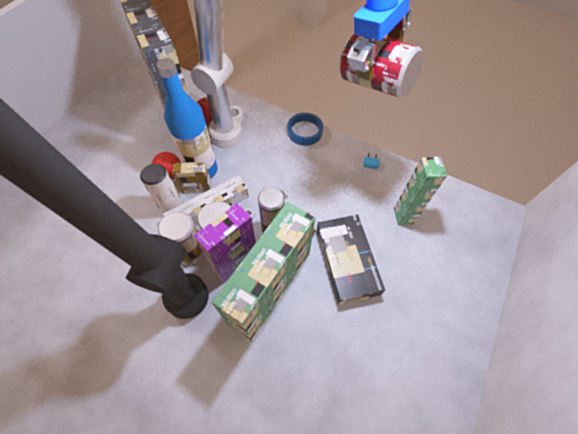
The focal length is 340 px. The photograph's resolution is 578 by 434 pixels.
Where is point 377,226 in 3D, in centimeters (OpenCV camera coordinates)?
(20.1, 2.2, 78.3)

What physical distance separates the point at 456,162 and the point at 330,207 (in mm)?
1472

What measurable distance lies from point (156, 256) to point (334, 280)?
348 millimetres

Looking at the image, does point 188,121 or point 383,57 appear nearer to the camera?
point 383,57

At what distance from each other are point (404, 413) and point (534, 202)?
55.1 cm

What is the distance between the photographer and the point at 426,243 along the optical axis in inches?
30.05

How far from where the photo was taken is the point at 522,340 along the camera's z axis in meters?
0.57

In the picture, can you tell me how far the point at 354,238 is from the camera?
72.7 cm

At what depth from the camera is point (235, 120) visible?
0.89 metres

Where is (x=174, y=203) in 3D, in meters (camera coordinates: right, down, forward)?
(-0.252, -0.029, 0.758)

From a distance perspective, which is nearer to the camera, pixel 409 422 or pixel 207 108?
pixel 409 422

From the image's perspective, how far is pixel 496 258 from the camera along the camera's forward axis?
29.45 inches

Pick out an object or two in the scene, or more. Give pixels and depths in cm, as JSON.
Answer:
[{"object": "box", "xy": [265, 271], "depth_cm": 55.3}, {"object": "can", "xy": [182, 234], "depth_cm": 63.4}]

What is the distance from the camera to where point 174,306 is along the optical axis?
65.6 cm

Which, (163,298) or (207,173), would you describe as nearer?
(163,298)

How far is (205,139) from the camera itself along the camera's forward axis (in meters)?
0.74

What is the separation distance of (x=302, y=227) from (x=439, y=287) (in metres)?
0.34

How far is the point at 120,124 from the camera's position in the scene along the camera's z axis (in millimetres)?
925
